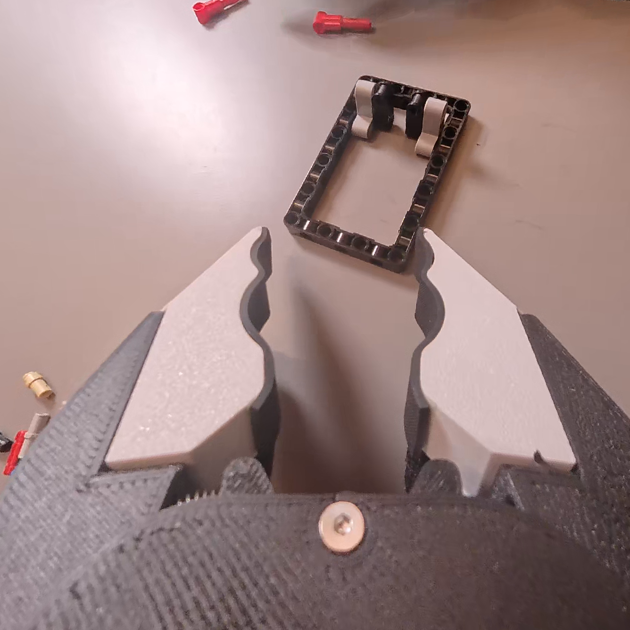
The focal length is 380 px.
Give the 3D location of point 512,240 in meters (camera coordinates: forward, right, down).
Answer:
(0.149, 0.083, -0.033)

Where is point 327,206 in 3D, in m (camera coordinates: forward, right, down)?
(0.169, 0.007, -0.051)

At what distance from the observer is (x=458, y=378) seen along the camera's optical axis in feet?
0.250

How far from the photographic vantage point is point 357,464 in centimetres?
14.4

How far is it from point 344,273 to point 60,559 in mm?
123

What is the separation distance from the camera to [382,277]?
15.7 cm

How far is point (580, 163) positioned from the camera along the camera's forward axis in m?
0.150

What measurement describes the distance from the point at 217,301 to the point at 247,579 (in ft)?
0.202

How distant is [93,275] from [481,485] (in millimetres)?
180

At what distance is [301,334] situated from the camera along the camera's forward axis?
6.23 inches

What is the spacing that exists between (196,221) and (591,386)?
0.164 metres

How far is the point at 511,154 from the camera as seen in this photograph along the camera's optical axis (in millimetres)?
157

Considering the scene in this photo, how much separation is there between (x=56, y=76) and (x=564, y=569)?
30.3cm

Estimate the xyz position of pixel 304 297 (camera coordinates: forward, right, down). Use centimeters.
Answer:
(16.1, -0.3, -1.0)

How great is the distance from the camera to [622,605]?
46 millimetres

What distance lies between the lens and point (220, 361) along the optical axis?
0.083 metres

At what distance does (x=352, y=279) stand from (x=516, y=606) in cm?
12.3

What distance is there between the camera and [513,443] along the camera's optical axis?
0.215 ft
